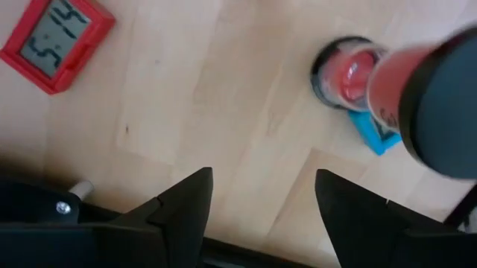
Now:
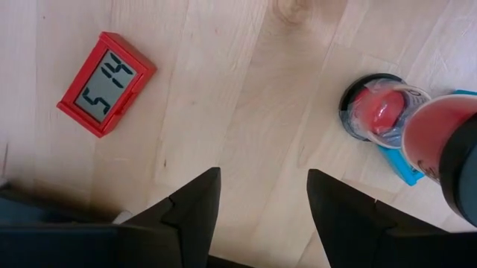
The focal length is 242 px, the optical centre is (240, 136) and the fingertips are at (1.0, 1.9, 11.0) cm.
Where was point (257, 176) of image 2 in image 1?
[225, 145]
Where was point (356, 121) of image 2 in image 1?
[326, 84]
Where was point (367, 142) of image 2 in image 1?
[338, 110]
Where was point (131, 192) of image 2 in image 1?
[91, 160]
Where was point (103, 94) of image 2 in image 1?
[53, 45]
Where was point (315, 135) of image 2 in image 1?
[286, 100]
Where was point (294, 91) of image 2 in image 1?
[264, 51]
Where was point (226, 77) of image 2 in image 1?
[193, 33]
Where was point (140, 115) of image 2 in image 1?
[98, 72]
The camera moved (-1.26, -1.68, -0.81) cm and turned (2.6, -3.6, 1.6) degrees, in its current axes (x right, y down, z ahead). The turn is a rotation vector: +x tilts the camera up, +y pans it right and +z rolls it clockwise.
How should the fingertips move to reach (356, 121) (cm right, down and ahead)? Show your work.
Same point in image 1: (326, 84)
Lens distortion: small
Corrected for the turn = (326, 84) rotated by (-2.6, 3.6, -1.6) degrees = (341, 92)
Disparity in y = 92 - 121 = -29 px
Pixels from centre = 92 - 136 = -44 px
Depth = (focal length · move down - pixels from centre · move ahead) / disparity = (242 · (-1.68) - (-44) · (-0.81)) / (-29) = (-406.56 - 35.64) / (-29) = -442.2 / (-29) = 15.2 cm
Right of the camera = (x - centre x) · depth / focal length = (356 - 240) · 15.2 / 242 = 7.3 cm
Down from the camera = (y - centre y) · depth / focal length = (121 - 136) · 15.2 / 242 = -0.9 cm
From the fingertips = (right, down, depth) - fingertips = (7.3, -0.9, 15.2) - (1.0, 1.9, 11.0) = (6.3, -2.8, 4.2) cm
Between the fingers? no
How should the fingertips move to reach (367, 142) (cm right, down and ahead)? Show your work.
Same point in image 1: (338, 110)
Lens distortion: small
Corrected for the turn = (338, 110) rotated by (-2.6, 3.6, -1.6) degrees = (355, 117)
Disparity in y = 117 - 142 = -25 px
Pixels from centre = 117 - 136 = -19 px
Depth = (focal length · move down - pixels from centre · move ahead) / disparity = (242 · (-1.68) - (-19) · (-0.81)) / (-25) = (-406.56 - 15.39) / (-25) = -421.95 / (-25) = 16.9 cm
Right of the camera = (x - centre x) · depth / focal length = (367 - 240) · 16.9 / 242 = 8.9 cm
Down from the camera = (y - centre y) · depth / focal length = (142 - 136) · 16.9 / 242 = 0.4 cm
From the fingertips = (right, down, depth) - fingertips = (8.9, 0.4, 16.9) - (1.0, 1.9, 11.0) = (7.9, -1.5, 5.9) cm
Between the fingers? no
